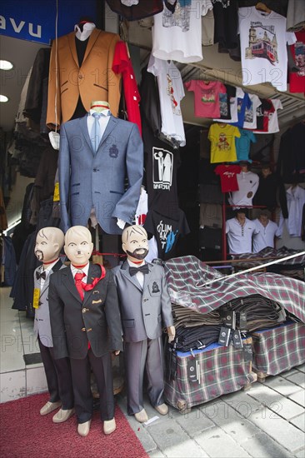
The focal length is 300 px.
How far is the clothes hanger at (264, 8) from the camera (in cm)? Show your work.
Opposite edges: (256, 4), (271, 11)
Actual size ~ 16.7 cm
Apparent size = sqrt((271 - 256)**2 + (11 - 4)**2) = 17 px
Distance from the camera = focal length * actual size / apparent size = 300 * 16.7 / 17 = 294.7 cm
